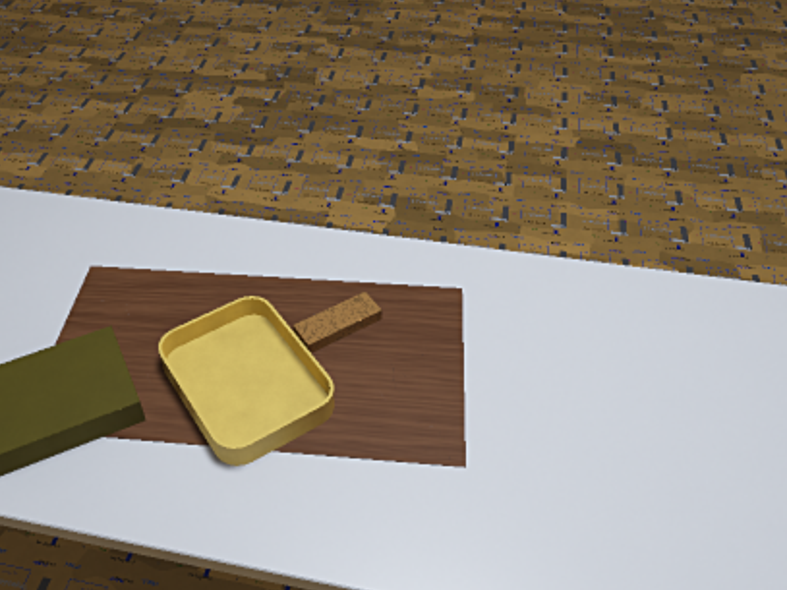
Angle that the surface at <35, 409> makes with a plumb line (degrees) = 90
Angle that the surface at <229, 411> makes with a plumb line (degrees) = 90
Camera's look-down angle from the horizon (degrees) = 46
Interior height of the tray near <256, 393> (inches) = 1.4
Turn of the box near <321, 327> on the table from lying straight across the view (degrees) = 35
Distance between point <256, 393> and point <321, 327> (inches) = 5.2
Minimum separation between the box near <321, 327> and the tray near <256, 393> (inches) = 0.5
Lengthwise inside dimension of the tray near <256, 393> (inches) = 8.4
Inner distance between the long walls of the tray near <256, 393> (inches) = 6.3
